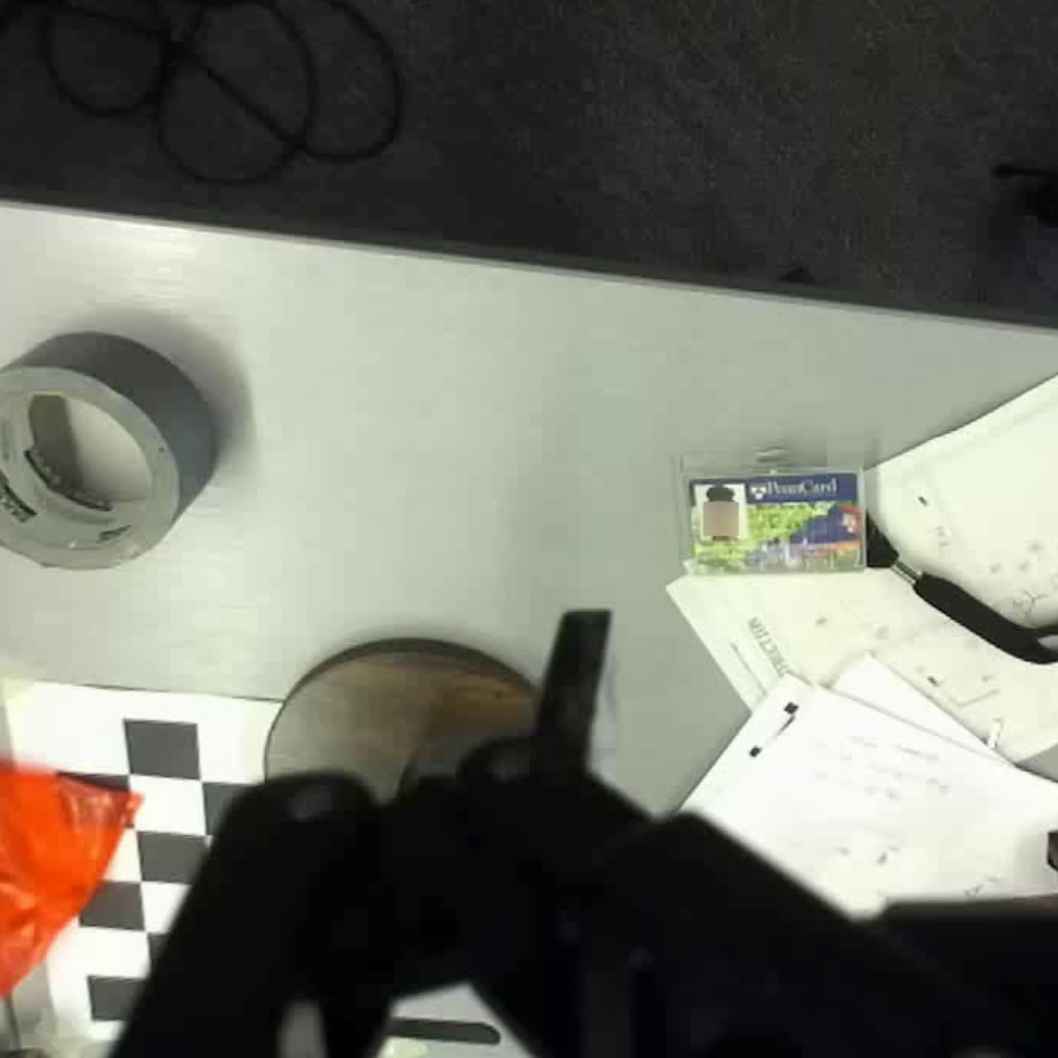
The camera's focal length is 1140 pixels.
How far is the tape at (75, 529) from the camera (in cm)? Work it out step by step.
Physical size ≈ 11.2 cm
Opposite edges: (33, 560), (128, 341)
Size in the image = √((128 - 33)² + (560 - 341)²) = 239 px
Distance = focal length × physical size / size in the image = 1140 × 11.2 / 239 = 53.4 cm
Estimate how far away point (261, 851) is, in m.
0.10
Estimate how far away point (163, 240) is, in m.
0.52
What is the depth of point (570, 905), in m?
0.10
